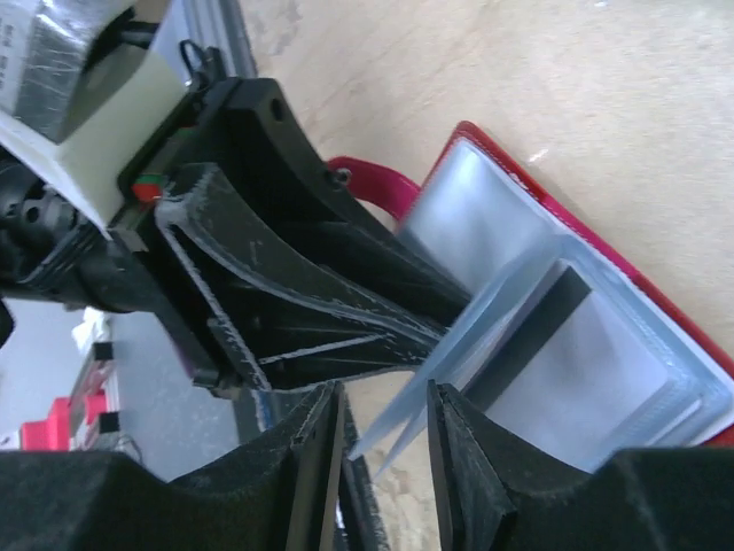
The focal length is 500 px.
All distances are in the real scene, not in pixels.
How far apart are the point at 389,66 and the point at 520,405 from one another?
0.607 feet

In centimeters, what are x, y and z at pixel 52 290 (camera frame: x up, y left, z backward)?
(-0.6, 11.7, -19.0)

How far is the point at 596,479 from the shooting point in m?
0.040

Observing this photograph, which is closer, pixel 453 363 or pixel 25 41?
pixel 25 41

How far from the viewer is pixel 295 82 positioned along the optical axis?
13.78 inches

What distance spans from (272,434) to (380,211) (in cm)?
18.4

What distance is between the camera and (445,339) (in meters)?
0.180

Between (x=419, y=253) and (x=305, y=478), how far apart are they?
14.6 cm

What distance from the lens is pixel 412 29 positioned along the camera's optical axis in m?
0.251

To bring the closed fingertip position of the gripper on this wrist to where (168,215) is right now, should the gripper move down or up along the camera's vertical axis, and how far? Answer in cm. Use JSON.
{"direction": "up", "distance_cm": 4.4}

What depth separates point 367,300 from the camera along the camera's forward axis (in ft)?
0.567

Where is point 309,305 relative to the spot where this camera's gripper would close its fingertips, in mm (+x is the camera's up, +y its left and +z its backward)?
(18, 24, -16)

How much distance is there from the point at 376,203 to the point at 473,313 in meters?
0.094

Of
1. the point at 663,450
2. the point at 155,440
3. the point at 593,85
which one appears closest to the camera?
the point at 663,450

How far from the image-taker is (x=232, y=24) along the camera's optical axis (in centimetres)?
44.2

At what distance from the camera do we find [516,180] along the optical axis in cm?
19.7

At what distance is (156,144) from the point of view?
15.2 cm

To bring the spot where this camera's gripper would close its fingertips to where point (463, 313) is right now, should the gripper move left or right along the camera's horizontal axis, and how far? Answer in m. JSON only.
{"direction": "right", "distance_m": 0.031}

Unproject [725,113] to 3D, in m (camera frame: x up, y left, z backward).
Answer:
(0.047, -0.105, -0.139)

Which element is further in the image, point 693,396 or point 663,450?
point 693,396

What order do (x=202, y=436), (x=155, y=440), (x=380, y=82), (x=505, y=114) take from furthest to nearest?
(x=155, y=440) > (x=202, y=436) > (x=380, y=82) > (x=505, y=114)

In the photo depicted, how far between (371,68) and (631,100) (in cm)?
15.6

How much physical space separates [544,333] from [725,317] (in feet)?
0.200

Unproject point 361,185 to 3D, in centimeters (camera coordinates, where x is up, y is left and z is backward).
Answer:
(4.6, 0.2, -25.5)

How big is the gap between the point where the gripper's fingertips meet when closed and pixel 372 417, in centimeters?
13.2

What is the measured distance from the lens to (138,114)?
14.8 centimetres

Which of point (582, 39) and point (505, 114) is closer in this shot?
point (582, 39)
